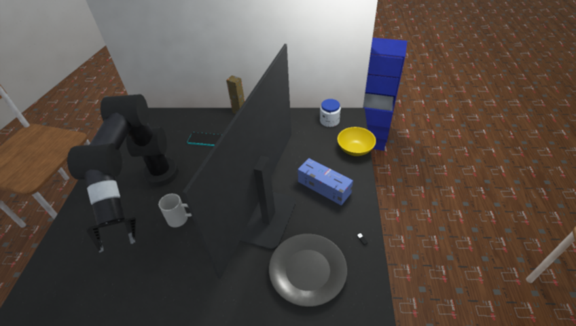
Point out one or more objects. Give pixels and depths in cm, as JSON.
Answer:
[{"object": "phone", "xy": [203, 138], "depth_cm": 150.5}, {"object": "bowl", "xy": [356, 140], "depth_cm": 145.7}, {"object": "jar", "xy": [330, 113], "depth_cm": 147.5}, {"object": "box", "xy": [325, 181], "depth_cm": 123.1}]

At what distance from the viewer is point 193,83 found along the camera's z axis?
1700 mm

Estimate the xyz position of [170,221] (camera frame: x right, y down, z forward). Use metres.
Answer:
(-0.391, 0.194, 1.188)

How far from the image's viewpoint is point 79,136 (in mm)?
1944

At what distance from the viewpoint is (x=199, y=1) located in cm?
141.5

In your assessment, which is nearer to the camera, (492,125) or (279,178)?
(279,178)

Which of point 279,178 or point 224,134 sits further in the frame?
point 279,178

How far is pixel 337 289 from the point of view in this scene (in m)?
1.022

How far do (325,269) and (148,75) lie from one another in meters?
1.230

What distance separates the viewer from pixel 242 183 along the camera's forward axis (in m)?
0.945

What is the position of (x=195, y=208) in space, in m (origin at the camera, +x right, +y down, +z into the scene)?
(-0.189, 0.093, 0.729)

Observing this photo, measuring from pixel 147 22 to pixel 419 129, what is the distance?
6.187 feet

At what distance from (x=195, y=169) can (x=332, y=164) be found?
535 millimetres

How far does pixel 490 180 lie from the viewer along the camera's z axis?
218.9cm

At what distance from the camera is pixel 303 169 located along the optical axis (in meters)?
1.275

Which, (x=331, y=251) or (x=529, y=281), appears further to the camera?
(x=529, y=281)

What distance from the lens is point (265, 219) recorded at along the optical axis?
1.172 m

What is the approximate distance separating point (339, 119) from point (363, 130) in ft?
0.446
